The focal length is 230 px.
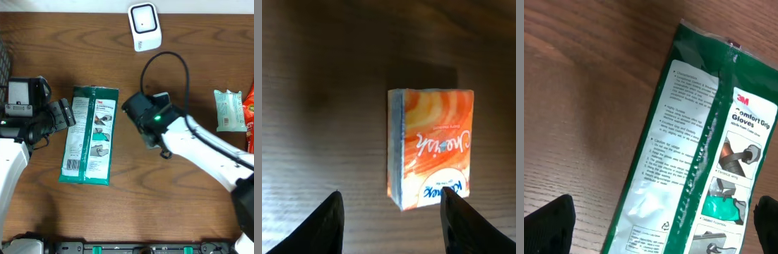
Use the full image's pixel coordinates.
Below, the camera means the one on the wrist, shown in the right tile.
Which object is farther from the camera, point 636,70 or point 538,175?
point 636,70

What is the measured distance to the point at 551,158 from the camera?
0.204 m

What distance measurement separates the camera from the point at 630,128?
21.9 centimetres

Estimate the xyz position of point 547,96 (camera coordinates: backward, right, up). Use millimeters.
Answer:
(-206, -90, 26)

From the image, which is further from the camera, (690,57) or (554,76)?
(690,57)

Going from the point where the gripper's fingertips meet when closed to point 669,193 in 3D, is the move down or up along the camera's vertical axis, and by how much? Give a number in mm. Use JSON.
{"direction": "down", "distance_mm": 28}

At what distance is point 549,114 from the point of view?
0.205m

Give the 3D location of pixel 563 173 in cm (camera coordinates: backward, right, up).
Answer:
(-20.6, -7.6, -4.1)

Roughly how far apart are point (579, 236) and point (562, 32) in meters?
0.184

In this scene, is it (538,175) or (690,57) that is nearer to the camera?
(538,175)

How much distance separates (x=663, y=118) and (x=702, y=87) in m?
0.052

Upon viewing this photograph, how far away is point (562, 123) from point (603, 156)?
0.153 ft

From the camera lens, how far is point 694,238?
0.710 ft

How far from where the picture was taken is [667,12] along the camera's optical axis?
232mm

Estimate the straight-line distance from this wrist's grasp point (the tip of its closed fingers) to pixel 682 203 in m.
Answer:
0.128

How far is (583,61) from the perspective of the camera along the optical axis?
213mm

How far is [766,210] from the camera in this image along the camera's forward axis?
8.3cm

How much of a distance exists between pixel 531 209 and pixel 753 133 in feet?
0.730

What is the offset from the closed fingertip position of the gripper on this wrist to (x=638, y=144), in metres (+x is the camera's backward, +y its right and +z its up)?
(-0.125, -0.016, 0.017)

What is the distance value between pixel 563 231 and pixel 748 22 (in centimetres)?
26.7

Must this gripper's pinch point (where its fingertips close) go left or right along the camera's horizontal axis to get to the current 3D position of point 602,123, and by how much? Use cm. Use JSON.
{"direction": "left", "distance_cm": 4.8}

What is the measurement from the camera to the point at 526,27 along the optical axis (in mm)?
204

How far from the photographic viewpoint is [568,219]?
96 millimetres

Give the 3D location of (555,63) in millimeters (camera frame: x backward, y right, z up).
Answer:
(-208, -84, 56)
